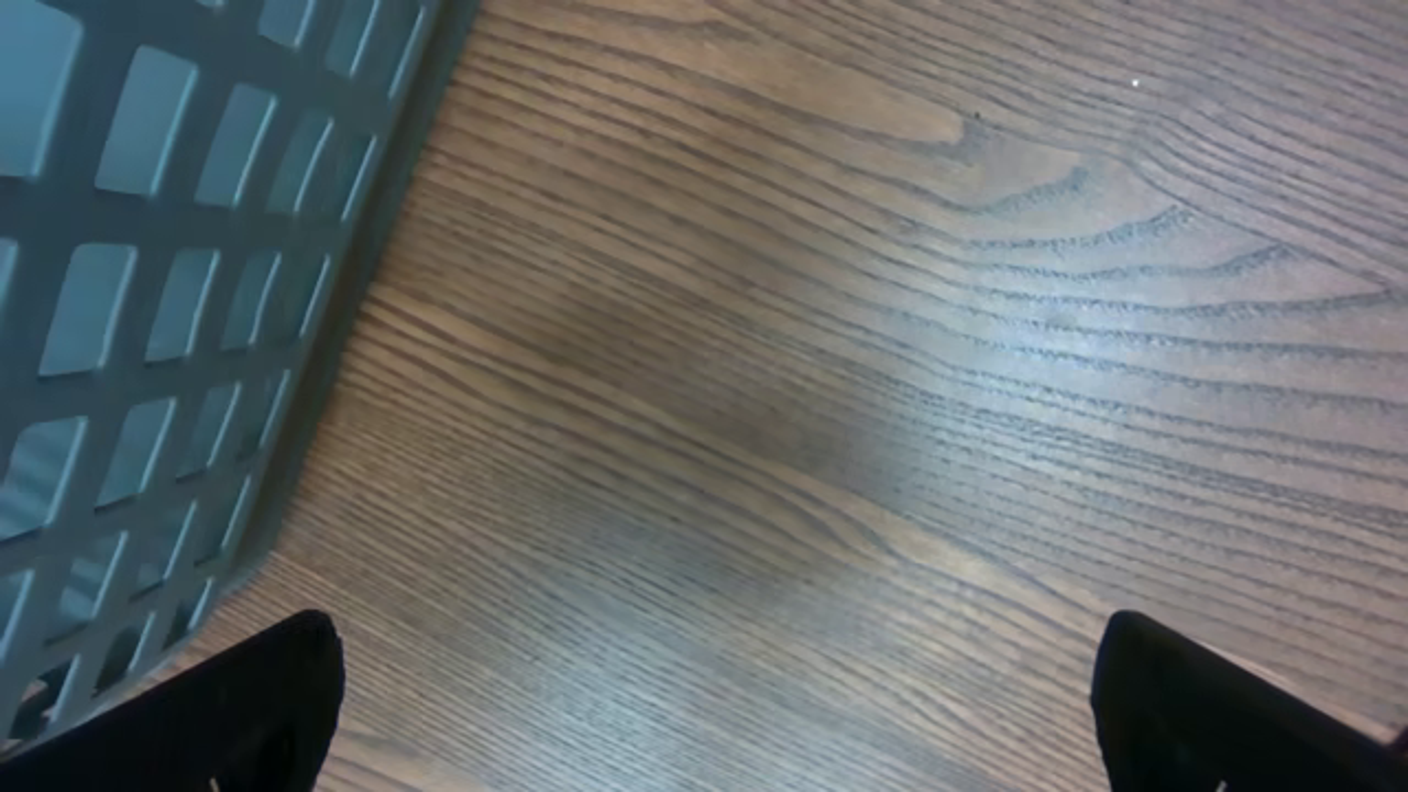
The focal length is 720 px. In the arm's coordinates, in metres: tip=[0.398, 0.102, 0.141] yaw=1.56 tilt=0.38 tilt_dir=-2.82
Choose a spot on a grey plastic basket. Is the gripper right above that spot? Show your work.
Grey plastic basket: at (216, 119)
Going straight down, the gripper lands at: (762, 456)
Offset right in the image: about -0.106 m
Offset up in the image: about 0.084 m
Image right, in the arm's axes = (cos(yaw), sin(yaw)) = (cos(1.56), sin(1.56)) = (0.011, 1.000)
Image up, in the arm's axes = (-sin(yaw), cos(yaw)) = (-1.000, 0.011)
Move = offset right * image right + offset up * image up = -0.106 * (0.011, 1.000) + 0.084 * (-1.000, 0.011) = (-0.085, -0.105) m
Goal = tip + move = (0.398, 0.102) + (-0.085, -0.105) = (0.313, -0.003) m
Length of the move = sqrt((-0.085)^2 + (-0.105)^2) = 0.135 m
Lined up (within 0.02 m)? 0.135 >= 0.02, so no
